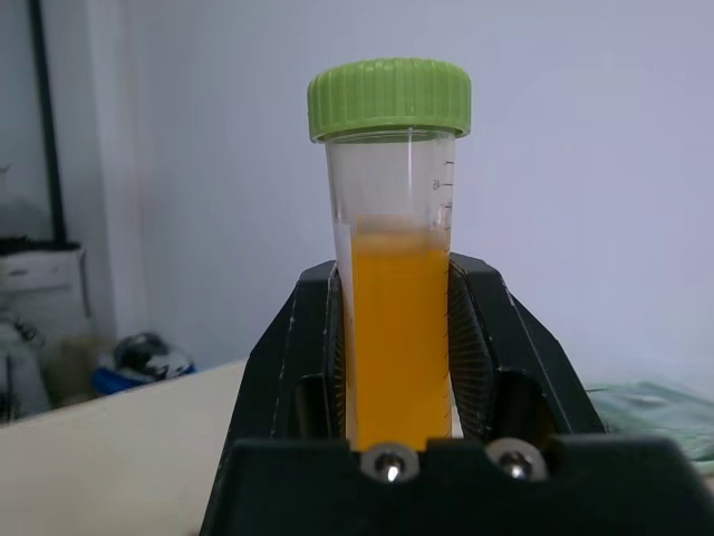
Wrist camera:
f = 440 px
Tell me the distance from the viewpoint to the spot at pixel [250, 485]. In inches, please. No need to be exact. 2 inches
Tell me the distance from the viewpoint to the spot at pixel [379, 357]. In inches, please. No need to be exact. 3 inches
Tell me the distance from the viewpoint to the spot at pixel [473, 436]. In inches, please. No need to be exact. 3 inches
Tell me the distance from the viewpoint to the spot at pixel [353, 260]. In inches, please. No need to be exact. 3 inches
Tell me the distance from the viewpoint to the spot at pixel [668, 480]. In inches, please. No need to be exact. 2 inches
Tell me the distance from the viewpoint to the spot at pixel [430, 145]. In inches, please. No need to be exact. 3 inches
